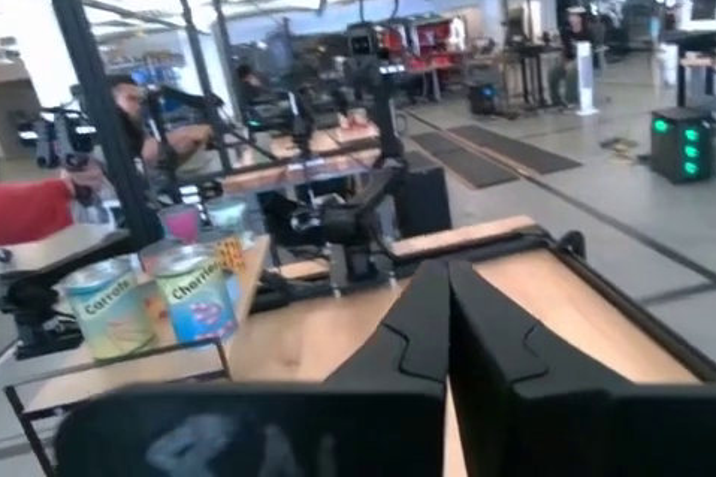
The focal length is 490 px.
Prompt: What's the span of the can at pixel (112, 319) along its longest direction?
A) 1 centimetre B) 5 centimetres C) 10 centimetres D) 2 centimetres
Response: C

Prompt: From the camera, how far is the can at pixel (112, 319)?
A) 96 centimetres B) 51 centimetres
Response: B

